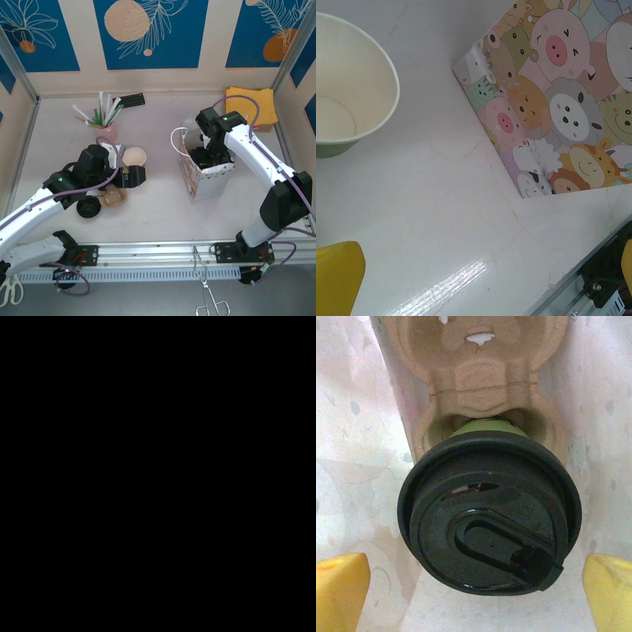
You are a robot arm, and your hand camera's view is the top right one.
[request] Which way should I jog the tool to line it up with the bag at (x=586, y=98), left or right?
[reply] right
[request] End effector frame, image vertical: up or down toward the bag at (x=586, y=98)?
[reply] up
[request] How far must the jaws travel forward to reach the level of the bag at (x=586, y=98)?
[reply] approx. 15.9 cm
